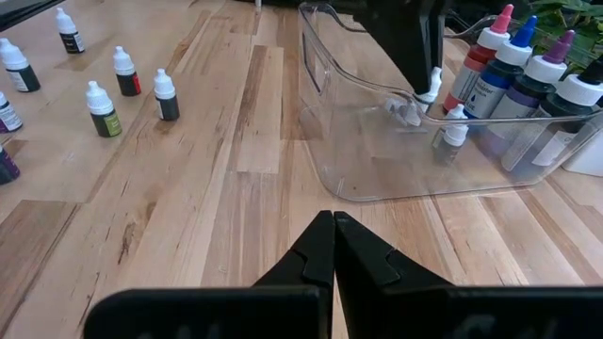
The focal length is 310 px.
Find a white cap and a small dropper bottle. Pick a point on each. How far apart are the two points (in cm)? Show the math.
White cap: pixel (99, 102), depth ≈ 25.3 cm
Small dropper bottle: pixel (128, 81), depth ≈ 31.5 cm
Gap across the image ≈ 3.7 cm
Depth gap = 31.5 - 25.3 = 6.2 cm
Total distance = √(gap across the image² + depth gap²) = √(3.7² + 6.2²) = 7.2 cm
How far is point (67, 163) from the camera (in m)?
0.24
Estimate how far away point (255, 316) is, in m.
0.04
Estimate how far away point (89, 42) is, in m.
0.41
